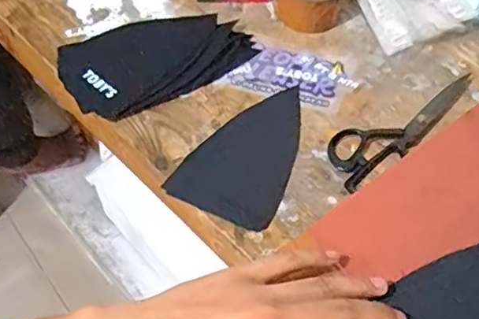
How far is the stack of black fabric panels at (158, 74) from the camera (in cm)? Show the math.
Opposite edges: (72, 97), (251, 36)
Physical size ≈ 22.0 cm
Size in the image = √((251 − 72)² + (97 − 36)²) = 189 px
Focal length ≈ 580 px
Depth = focal length × physical size / size in the image = 580 × 22.0 / 189 = 67.5 cm
